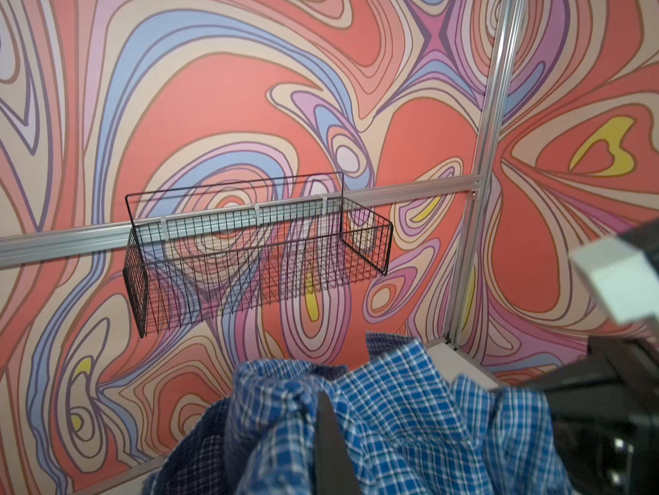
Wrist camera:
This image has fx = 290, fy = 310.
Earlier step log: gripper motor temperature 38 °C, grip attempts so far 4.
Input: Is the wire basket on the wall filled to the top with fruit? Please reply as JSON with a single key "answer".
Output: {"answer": "no"}
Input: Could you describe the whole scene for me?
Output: A black wire basket hangs from a metal rail in front of walls covered in a swirling, psychedelic pattern of red, cream, blue, purple and yellow. Blue and white checked fabric is bunched up in the foreground, and blurry black and white equipment shows at the right edge.
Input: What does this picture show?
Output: It shows a blue checked cloth in front of a colourful swirl-patterned wall with a black wire basket hanging on a metal rail.
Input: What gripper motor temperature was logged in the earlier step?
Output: The logged gripper motor temperature was 38 °C.
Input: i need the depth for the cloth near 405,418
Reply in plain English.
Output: The depth of the cloth near 405,418 is 15.5 cm.
